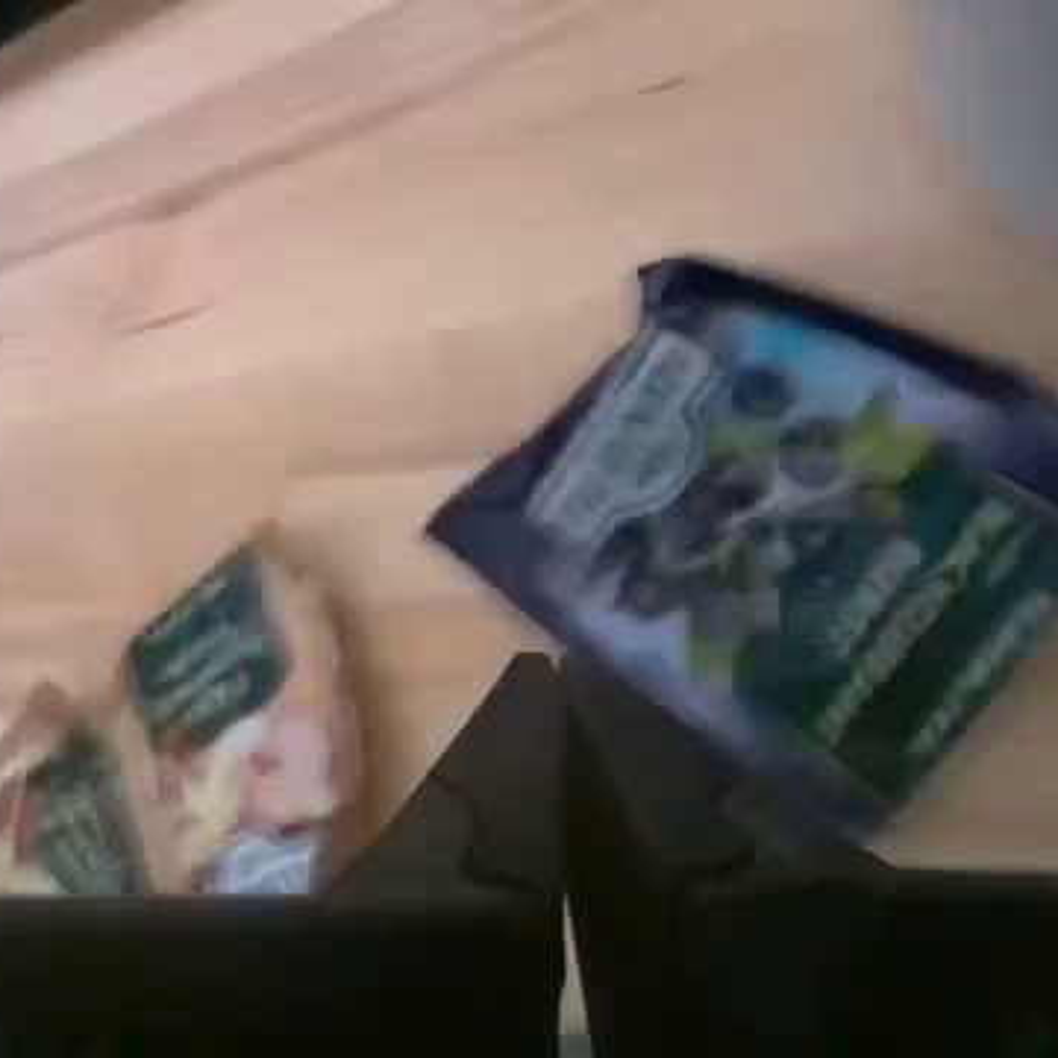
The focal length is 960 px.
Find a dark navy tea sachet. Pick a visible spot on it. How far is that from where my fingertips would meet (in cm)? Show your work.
Where the fingertips would meet: pixel (557, 698), depth ≈ 10.9 cm
Dark navy tea sachet: pixel (809, 559), depth ≈ 12.8 cm
Ahead = object depth − fingertip depth = 12.8 − 10.9 = 1.9 cm
Right of the fingertips ≈ 3.6 cm
Down from the fingertips ≈ -1.5 cm
Straight-line distance = √(ahead² + right² + down²) = √(1.9² + 3.6² + (-1.5)²) = 4.3 cm
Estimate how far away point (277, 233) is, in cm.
19.4
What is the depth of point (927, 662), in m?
0.119
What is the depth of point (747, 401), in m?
0.125
